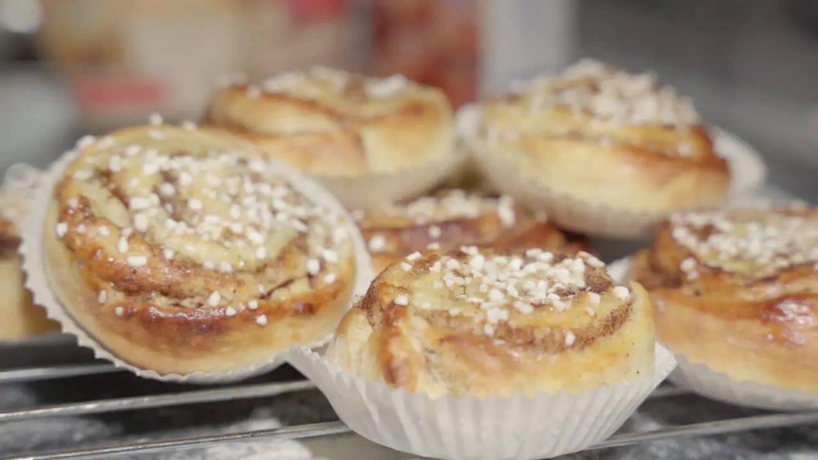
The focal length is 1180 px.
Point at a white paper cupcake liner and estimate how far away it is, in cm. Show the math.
Position in the image: (479, 416)
Edges: (289, 361), (624, 420)
Apparent span = √((624 − 289)² + (420 − 361)²) = 340 px
Physical span ≈ 7.8 cm
Distance = focal length × physical span / apparent span = 1180 × 7.8 / 340 = 27.1 cm
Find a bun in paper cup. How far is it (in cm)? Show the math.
Position in the image: (190, 253)
Edges: (25, 226), (367, 282)
Apparent span = √((367 − 25)² + (282 − 226)²) = 347 px
Physical span ≈ 9.3 cm
Distance = focal length × physical span / apparent span = 1180 × 9.3 / 347 = 31.6 cm
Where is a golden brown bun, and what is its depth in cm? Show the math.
Position in the image: (496, 325)
Edges: (339, 328), (651, 322)
Apparent span = √((651 − 339)² + (328 − 322)²) = 312 px
Physical span ≈ 7.3 cm
Distance = focal length × physical span / apparent span = 1180 × 7.3 / 312 = 27.6 cm
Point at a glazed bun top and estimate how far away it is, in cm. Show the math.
Position in the image: (339, 120)
Edges: (209, 108), (452, 130)
Apparent span = √((452 − 209)² + (130 − 108)²) = 244 px
Physical span ≈ 8.0 cm
Distance = focal length × physical span / apparent span = 1180 × 8.0 / 244 = 38.7 cm
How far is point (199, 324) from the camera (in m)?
0.30
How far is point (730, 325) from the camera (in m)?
0.31
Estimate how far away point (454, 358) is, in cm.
27.1
